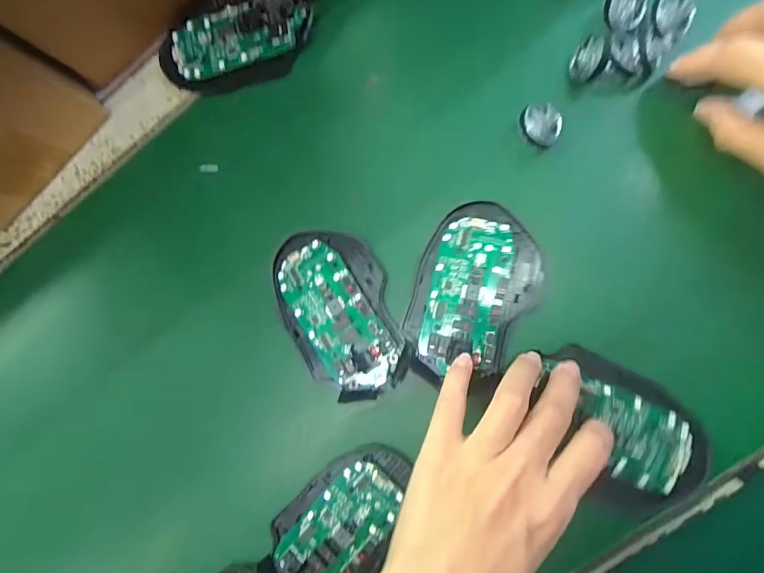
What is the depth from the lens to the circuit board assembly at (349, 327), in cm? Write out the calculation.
Edge pixels: (311, 231), (361, 401)
True size parallel to the image plane ≈ 11.5 cm
Apparent size = √((361 - 311)² + (401 - 231)²) = 177 px
Focal length ≈ 440 px
Distance from the camera = focal length · true size / apparent size = 440 · 11.5 / 177 = 28.6 cm
